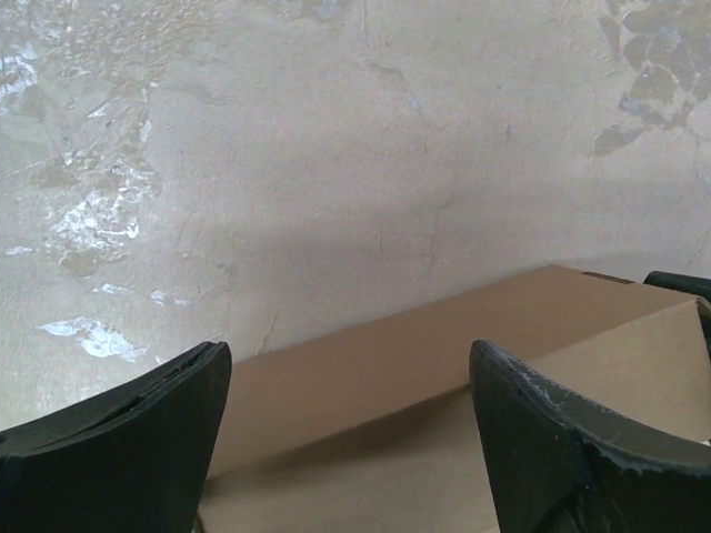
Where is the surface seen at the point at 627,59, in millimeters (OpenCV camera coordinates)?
(146, -111, 250)

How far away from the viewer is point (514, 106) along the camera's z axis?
0.784 feet

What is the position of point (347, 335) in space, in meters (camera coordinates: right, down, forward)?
(-0.004, 0.032, 0.223)

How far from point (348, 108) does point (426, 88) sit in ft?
0.130

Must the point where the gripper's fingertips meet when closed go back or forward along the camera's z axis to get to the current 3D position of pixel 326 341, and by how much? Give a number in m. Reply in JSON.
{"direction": "forward", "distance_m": 0.075}

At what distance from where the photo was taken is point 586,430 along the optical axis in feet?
0.254

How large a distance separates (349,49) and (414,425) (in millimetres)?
166

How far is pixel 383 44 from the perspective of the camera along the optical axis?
220 millimetres

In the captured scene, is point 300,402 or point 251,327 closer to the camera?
point 300,402

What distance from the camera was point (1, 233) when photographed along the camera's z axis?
197 millimetres

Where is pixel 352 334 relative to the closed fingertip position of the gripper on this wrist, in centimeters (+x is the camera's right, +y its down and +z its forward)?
(0.1, 0.5, 7.5)

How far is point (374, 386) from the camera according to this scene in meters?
0.157

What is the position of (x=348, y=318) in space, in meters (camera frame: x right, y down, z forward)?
(-0.003, 0.025, 0.235)

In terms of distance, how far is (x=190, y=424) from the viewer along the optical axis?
0.116 m

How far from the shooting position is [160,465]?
99 mm

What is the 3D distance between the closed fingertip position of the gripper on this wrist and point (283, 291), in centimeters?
8.5

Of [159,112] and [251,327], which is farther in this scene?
[251,327]

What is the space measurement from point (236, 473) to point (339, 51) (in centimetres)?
17.8

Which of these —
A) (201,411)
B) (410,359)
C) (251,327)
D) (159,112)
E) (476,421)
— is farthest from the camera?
(251,327)

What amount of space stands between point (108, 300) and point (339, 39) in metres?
0.154

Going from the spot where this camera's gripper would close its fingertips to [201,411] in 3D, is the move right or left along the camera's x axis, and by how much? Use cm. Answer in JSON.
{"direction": "left", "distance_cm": 3.7}

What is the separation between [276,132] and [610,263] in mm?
196

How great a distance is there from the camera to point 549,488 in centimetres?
8.2

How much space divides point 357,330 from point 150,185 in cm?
11.1

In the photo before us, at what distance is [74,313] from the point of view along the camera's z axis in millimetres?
207

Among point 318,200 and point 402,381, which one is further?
point 318,200

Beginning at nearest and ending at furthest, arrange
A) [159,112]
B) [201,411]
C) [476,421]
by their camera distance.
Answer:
[201,411] → [476,421] → [159,112]
